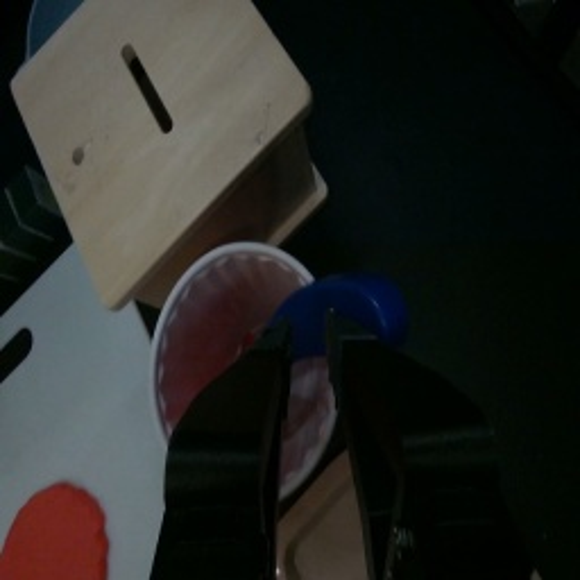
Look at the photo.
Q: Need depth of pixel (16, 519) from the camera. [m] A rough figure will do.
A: Approx. 0.30 m.
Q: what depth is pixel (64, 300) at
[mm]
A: Approx. 327 mm.
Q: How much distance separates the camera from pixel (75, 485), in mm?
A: Approx. 296 mm.
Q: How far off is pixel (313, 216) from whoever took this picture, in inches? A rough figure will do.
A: Approx. 12 in.
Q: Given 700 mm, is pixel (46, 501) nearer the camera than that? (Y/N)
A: Y.
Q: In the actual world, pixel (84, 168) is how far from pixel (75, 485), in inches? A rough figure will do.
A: Approx. 8 in.
